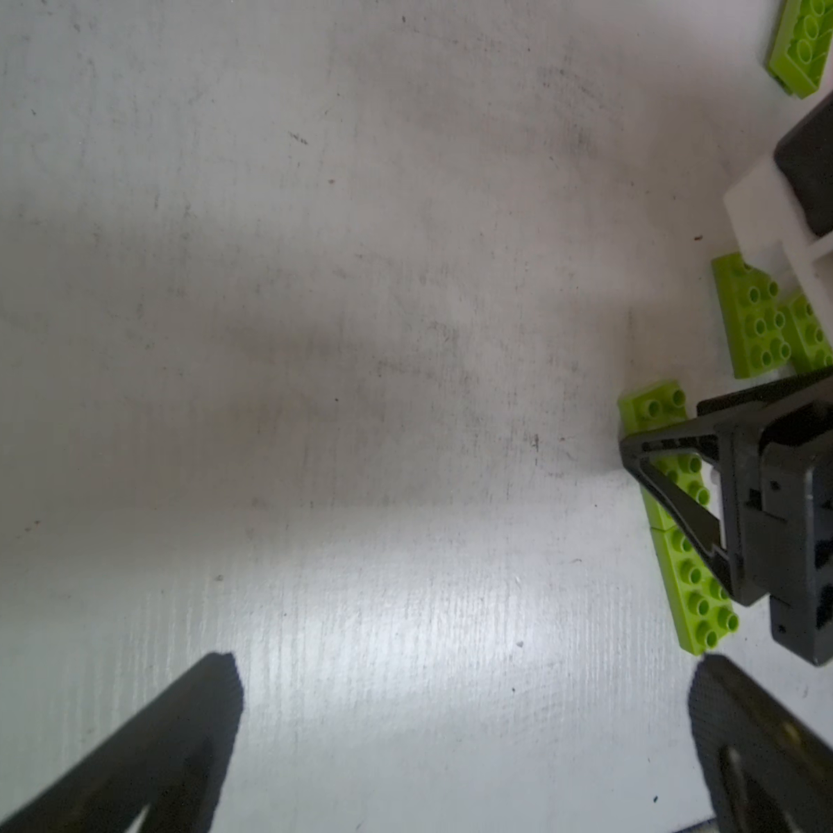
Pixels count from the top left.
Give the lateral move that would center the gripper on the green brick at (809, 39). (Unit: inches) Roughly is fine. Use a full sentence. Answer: Taken left-right from the claw, the green brick at (809, 39) is located 8 inches right.
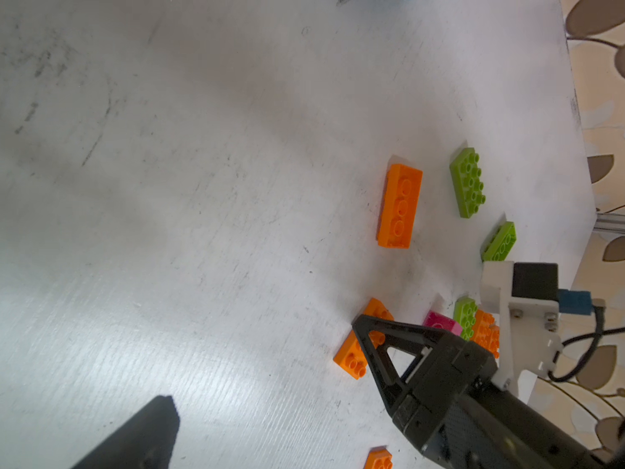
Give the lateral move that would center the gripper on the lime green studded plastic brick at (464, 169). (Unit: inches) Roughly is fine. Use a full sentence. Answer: Taken left-right from the claw, the lime green studded plastic brick at (464, 169) is located 6 inches right.
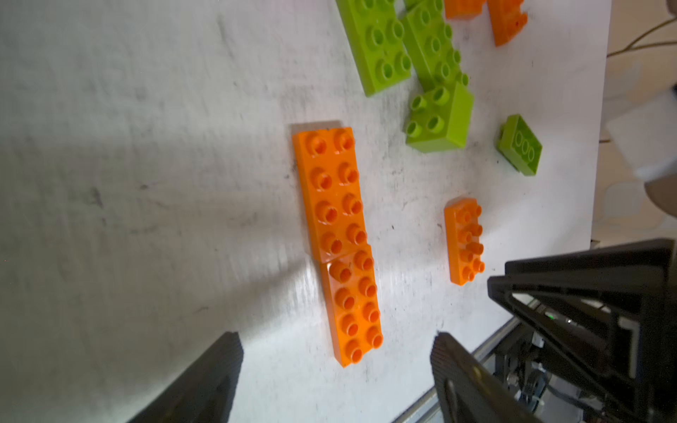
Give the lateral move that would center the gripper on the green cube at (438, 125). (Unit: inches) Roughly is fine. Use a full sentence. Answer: Taken left-right from the claw, the green cube at (438, 125) is located 2 inches right.
